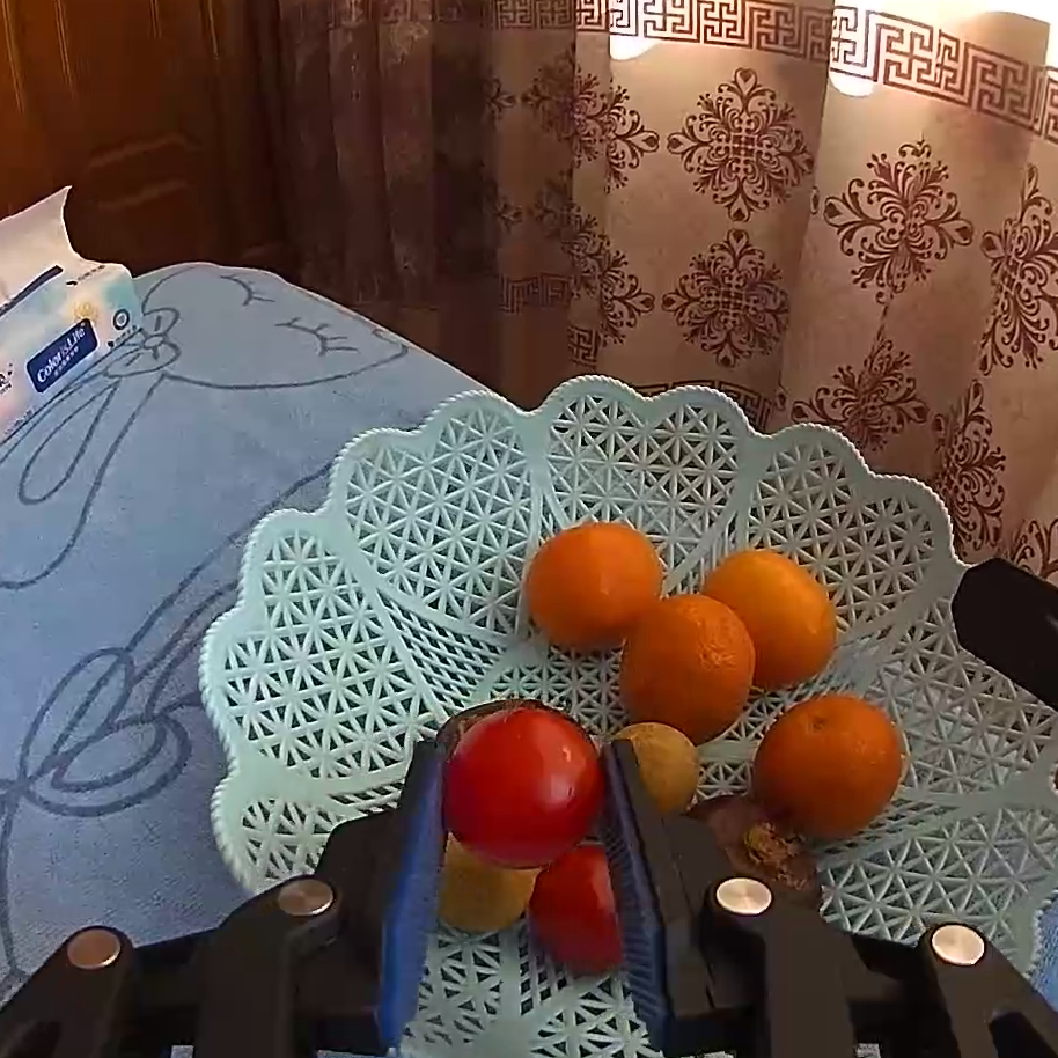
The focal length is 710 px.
Q1. Sliding the tissue pack straight sideways out of the frame, which way is the shorter trip, right or left?
A1. left

Q2. Would the tissue pack survive a crop that discards the right half of the image?
A2. yes

Q3. If the gripper traveled in a straight line from the camera to each object, which trip would be shorter, the red tomato @ (520,800) or the tissue pack?
A3. the red tomato

